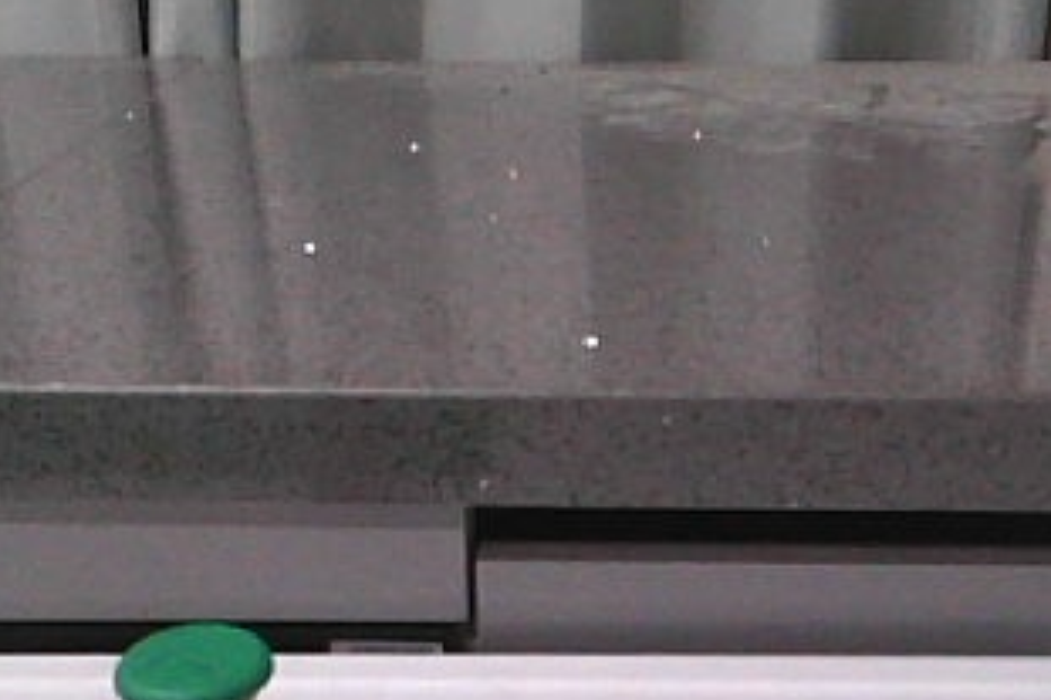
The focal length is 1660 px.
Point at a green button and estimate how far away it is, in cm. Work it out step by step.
Location: (194, 674)
Edge pixels: (116, 672), (272, 672)
Size in pixels = 272 - 116 = 156 px
Physical size ~ 3.7 cm
Depth = focal length * physical size / size in pixels = 1660 * 3.7 / 156 = 39.4 cm
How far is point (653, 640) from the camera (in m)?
0.579
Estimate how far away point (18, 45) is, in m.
1.106
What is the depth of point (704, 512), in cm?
57.6
